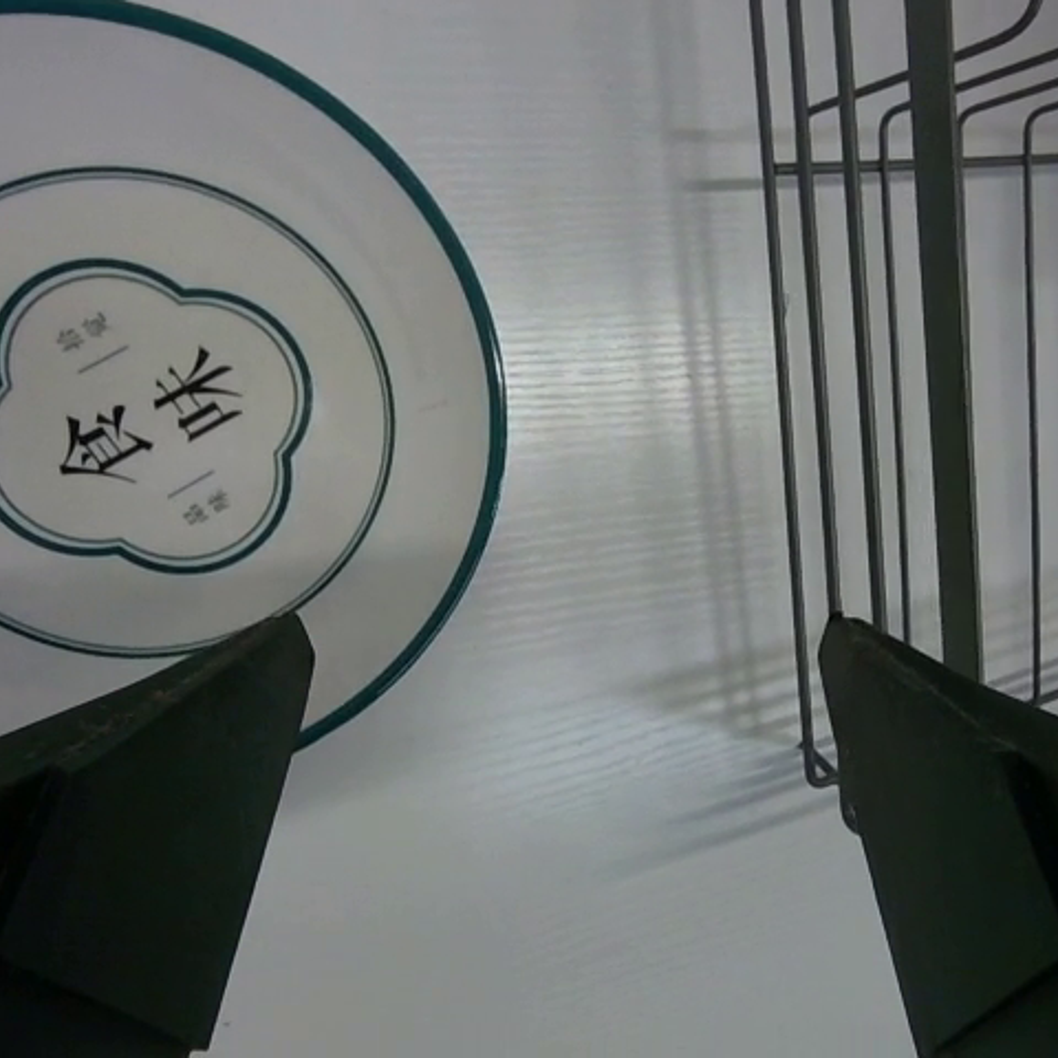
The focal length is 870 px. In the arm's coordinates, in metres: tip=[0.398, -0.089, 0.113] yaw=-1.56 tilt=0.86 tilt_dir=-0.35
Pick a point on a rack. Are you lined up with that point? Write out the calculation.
Rack: pixel (1010, 109)
Spot straight below the gripper: (443, 574)
Offset right in the image ≈ 0.198 m
Offset up in the image ≈ 0.149 m
Image right, in the arm's axes = (cos(yaw), sin(yaw)) = (cos(-1.56), sin(-1.56)) = (0.011, -1.000)
Image up, in the arm's axes = (-sin(yaw), cos(yaw)) = (1.000, 0.011)
Move = offset right × image right + offset up × image up = 0.198 × (0.011, -1.000) + 0.149 × (1.000, 0.011) = (0.151, -0.196) m
Target = tip + move = (0.398, -0.089) + (0.151, -0.196) = (0.549, -0.285) m
Distance to move = √(0.151² + (-0.196)²) = 0.247 m
Lined up (within 0.02 m)? 0.247 ≥ 0.02, so no
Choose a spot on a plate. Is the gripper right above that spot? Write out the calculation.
Plate: pixel (197, 373)
Spot straight below the gripper: (443, 574)
Offset right in the image ≈ -0.059 m
Offset up in the image ≈ 0.053 m
Image right, in the arm's axes = (cos(yaw), sin(yaw)) = (cos(-1.56), sin(-1.56)) = (0.011, -1.000)
Image up, in the arm's axes = (-sin(yaw), cos(yaw)) = (1.000, 0.011)
Move = offset right × image right + offset up × image up = -0.059 × (0.011, -1.000) + 0.053 × (1.000, 0.011) = (0.052, 0.060) m
Target = tip + move = (0.398, -0.089) + (0.052, 0.060) = (0.450, -0.029) m
Distance to move = √(0.052² + 0.060²) = 0.079 m
Lined up (within 0.02 m)? 0.079 ≥ 0.02, so no
